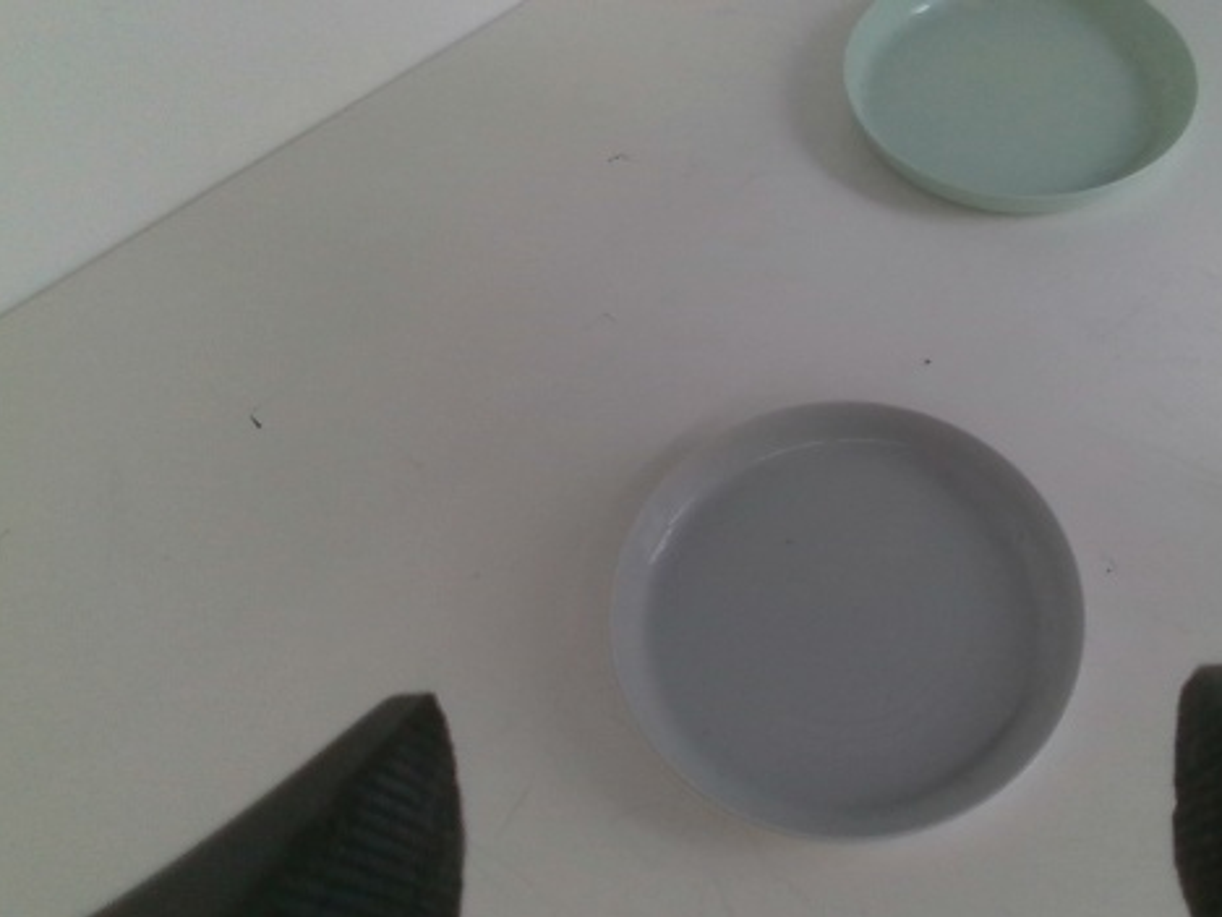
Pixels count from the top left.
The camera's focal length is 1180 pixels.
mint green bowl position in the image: (1019, 97)
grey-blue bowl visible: Y
